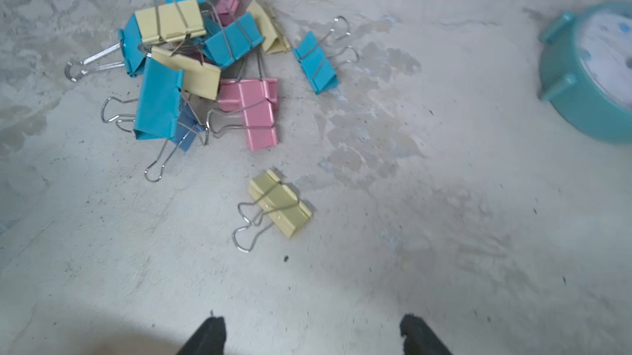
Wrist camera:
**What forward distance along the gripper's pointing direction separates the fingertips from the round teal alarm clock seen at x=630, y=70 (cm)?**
21.6cm

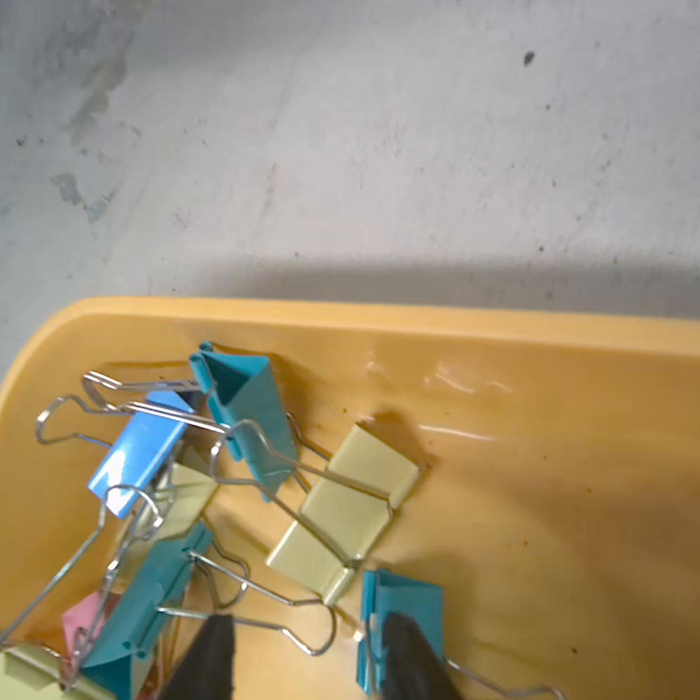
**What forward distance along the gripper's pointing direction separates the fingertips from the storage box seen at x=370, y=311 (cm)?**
3.5cm

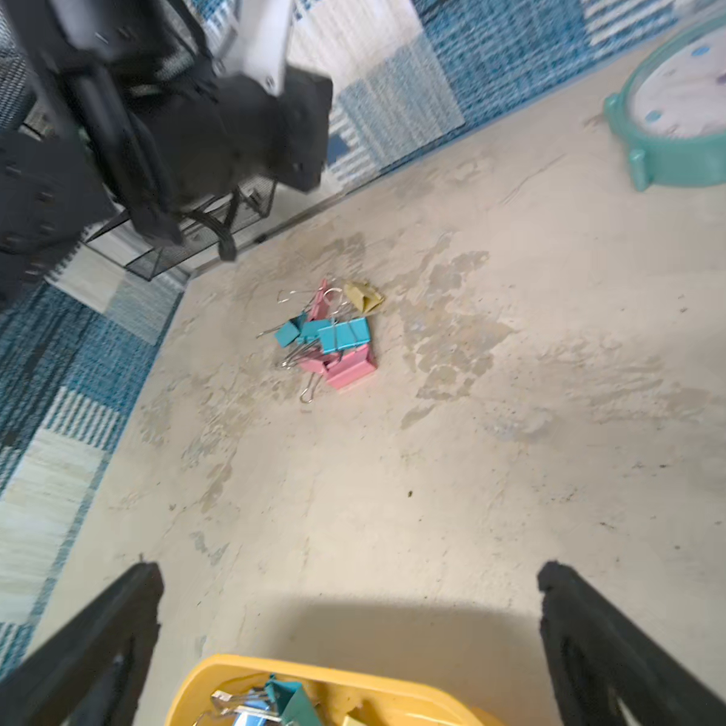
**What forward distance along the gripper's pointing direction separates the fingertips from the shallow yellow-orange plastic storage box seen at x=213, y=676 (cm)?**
9.7cm

